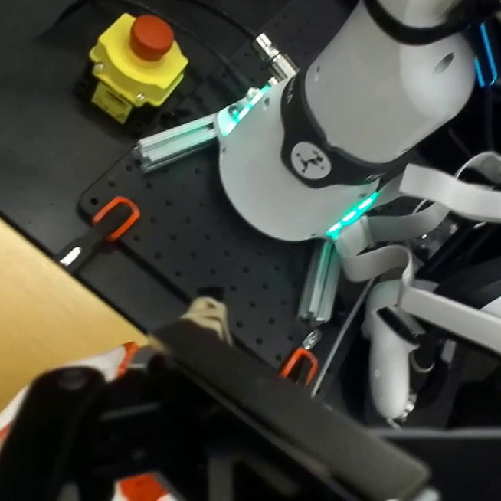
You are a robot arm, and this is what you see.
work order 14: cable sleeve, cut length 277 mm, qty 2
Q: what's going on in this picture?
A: it's a view looking down at the white base of a robot arm with glowing green lights, mounted on a black plate with holes, with a yellow and red emergency stop nearby and a dark gripper in the foreground.
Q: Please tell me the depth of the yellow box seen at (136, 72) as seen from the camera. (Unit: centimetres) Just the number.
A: 50.6
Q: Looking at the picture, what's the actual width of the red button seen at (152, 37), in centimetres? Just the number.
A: 3.7
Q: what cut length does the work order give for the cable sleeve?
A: the cut length is listed as 277 mm.
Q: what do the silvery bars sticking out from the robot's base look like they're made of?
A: metal, probably aluminum
